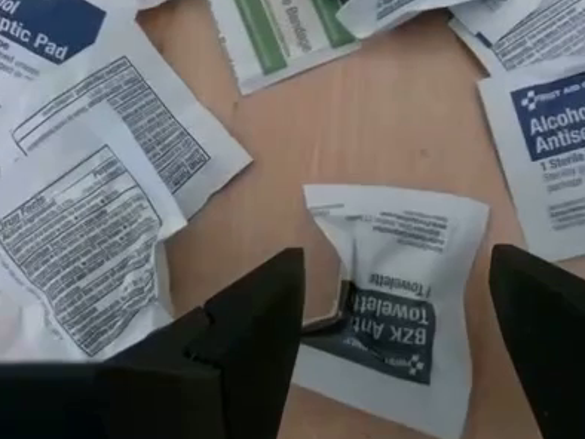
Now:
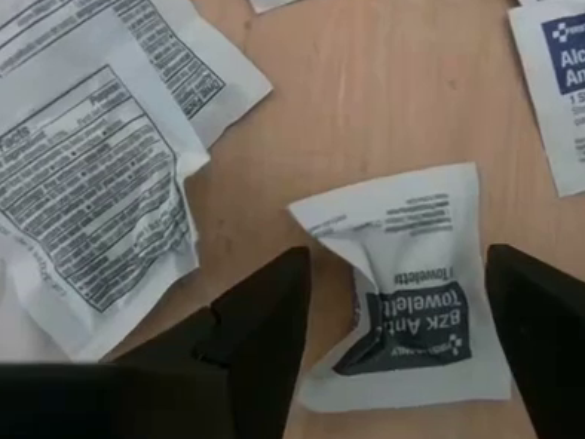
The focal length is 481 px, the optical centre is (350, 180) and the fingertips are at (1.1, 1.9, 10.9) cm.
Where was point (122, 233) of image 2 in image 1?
[111, 287]
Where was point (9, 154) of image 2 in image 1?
[28, 218]
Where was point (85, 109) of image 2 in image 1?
[89, 181]
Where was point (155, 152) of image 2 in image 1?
[143, 217]
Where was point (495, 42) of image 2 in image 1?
[467, 113]
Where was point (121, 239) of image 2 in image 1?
[109, 292]
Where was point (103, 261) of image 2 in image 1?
[92, 311]
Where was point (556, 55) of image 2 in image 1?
[525, 123]
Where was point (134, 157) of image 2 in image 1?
[126, 222]
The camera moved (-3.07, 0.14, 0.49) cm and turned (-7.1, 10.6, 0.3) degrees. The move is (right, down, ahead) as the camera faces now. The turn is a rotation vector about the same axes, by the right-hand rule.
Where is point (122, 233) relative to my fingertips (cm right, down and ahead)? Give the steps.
Match in image 1: (111, 287)
Lens distortion: small
With the camera's turn undone = (111, 287) rotated by (7.1, -10.6, -0.3) degrees = (-5, 236)
Disparity in x = -5 − 122 = -127 px
Pixels from centre = -5 − 350 = -355 px
Depth = (focal length × move right − pixels from centre × move ahead) / disparity = (481 × (-3.07) − (-355) × 0.49) / (-127) = (-1476.67 − (-173.95)) / (-127) = -1302.72 / (-127) = 10.3 cm
Right of the camera = (x − centre x) × depth / focal length = (122 − 350) × 10.3 / 481 = -4.9 cm
Down from the camera = (y − centre y) × depth / focal length = (233 − 180) × 10.3 / 481 = 1.1 cm
Offset = (right, down, depth) − fingertips = (-4.9, 1.1, 10.3) − (1.1, 1.9, 10.9) = (-6.0, -0.8, -0.6) cm
Between the fingers? no
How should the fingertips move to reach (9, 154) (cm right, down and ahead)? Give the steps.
Match in image 1: (28, 218)
Lens distortion: small
With the camera's turn undone = (28, 218) rotated by (7.1, -10.6, -0.3) degrees = (-120, 162)
Disparity in x = -120 − 9 = -129 px
Pixels from centre = -120 − 350 = -470 px
Depth = (focal length × move right − pixels from centre × move ahead) / disparity = (481 × (-3.07) − (-470) × 0.49) / (-129) = (-1476.67 − (-230.3)) / (-129) = -1246.37 / (-129) = 9.7 cm
Right of the camera = (x − centre x) × depth / focal length = (9 − 350) × 9.7 / 481 = -6.9 cm
Down from the camera = (y − centre y) × depth / focal length = (154 − 180) × 9.7 / 481 = -0.5 cm
Offset = (right, down, depth) − fingertips = (-6.9, -0.5, 9.7) − (1.1, 1.9, 10.9) = (-8.0, -2.4, -1.2) cm
Between the fingers? no
